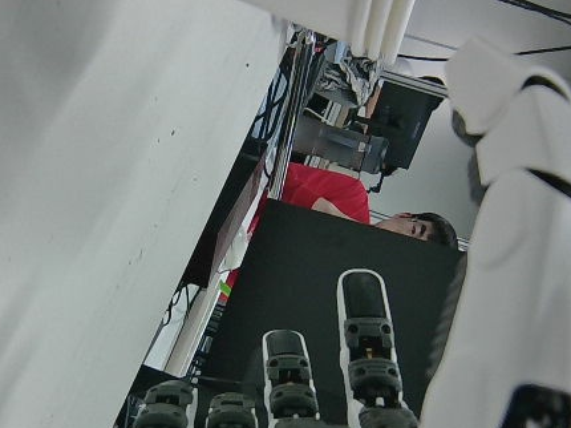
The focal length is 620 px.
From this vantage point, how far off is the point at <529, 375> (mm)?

79

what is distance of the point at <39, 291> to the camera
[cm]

25.7

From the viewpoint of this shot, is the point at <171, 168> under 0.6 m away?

Yes.

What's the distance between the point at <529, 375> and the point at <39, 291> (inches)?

8.9

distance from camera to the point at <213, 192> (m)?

0.524

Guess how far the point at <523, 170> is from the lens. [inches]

3.7

